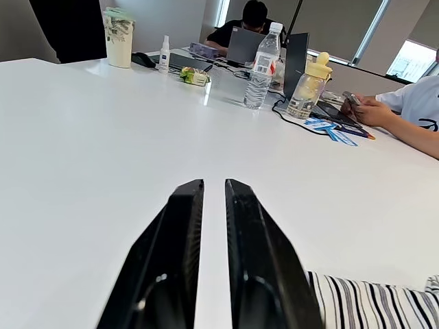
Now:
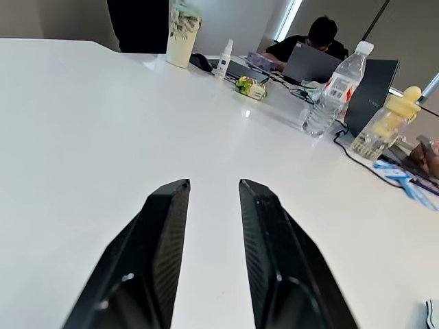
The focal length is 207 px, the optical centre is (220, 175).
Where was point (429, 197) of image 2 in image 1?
[350, 137]
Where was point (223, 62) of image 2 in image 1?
[164, 57]
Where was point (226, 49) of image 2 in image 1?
[163, 44]
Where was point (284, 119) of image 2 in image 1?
[228, 99]
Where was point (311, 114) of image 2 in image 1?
[247, 90]
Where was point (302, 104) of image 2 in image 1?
[245, 83]
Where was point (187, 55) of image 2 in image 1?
[128, 55]
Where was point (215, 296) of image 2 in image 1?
hidden
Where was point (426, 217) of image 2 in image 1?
[344, 152]
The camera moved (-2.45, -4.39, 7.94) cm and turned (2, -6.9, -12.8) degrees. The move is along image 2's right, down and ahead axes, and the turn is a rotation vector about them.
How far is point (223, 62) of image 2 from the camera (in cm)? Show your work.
Same point in image 1: (164, 57)
Lens distortion: small
Without the rotation = (164, 57) rotated by (-2, 6.9, 12.8) degrees = (216, 62)
Disparity in x = 216 - 223 = -7 px, too small to triangulate
Depth ≈ 66.7 cm
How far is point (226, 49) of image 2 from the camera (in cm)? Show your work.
Same point in image 1: (163, 44)
Lens distortion: small
Without the rotation = (163, 44) rotated by (-2, 6.9, 12.8) degrees = (218, 50)
Disparity in x = 218 - 226 = -8 px, too small to triangulate
Depth ≈ 64.4 cm
